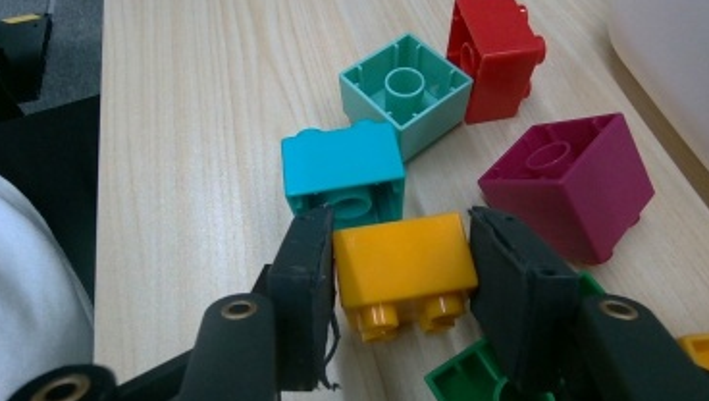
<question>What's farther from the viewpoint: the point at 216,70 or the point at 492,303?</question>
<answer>The point at 216,70.</answer>
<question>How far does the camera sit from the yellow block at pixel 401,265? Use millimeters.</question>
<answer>86 millimeters.</answer>
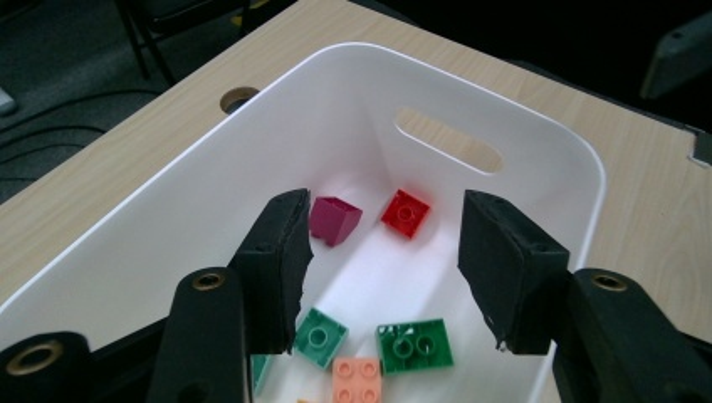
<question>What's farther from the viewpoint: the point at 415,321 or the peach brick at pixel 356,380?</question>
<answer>The point at 415,321.</answer>
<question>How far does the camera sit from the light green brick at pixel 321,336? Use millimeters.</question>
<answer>254 millimeters.</answer>
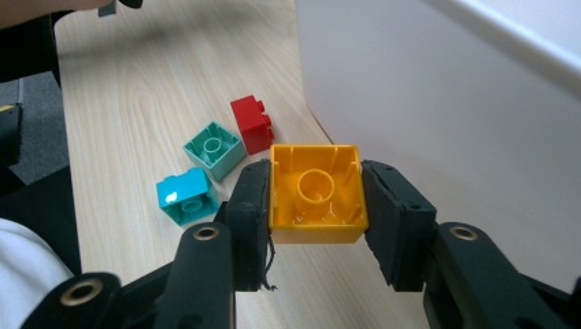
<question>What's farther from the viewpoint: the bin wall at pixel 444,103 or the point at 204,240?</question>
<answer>The bin wall at pixel 444,103.</answer>
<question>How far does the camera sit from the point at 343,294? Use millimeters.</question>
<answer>176 millimeters.</answer>
